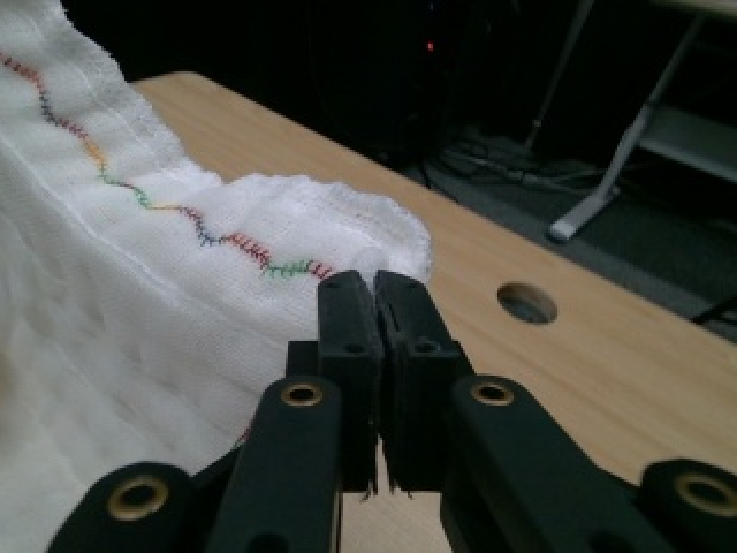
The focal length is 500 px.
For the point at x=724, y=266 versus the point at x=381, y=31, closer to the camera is the point at x=381, y=31.
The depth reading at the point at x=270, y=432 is 0.2 ft.
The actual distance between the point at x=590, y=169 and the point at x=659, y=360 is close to 6.0 ft.
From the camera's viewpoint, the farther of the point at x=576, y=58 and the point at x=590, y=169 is the point at x=590, y=169.
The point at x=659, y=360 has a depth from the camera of 1.4 ft.
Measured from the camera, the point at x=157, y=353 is 0.5 ft away.
